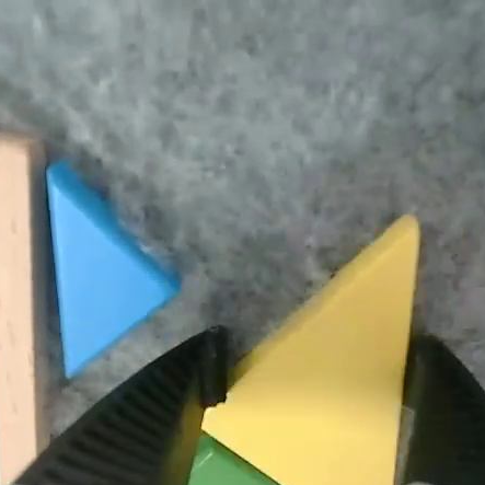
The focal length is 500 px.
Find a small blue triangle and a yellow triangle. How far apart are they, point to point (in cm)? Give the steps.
Small blue triangle: pixel (100, 268), depth: about 9.9 cm
Yellow triangle: pixel (334, 406), depth: about 11.7 cm
Gap in the image plane: about 6.0 cm
Depth gap = 11.7 - 9.9 = 1.8 cm
Straight-line distance = sqrt(gap in the image plane^2 + depth gap^2) = sqrt(6.0^2 + 1.8^2) = 6.3 cm
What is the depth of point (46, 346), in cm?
11.5
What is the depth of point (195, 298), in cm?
11.3
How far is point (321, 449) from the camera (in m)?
0.123
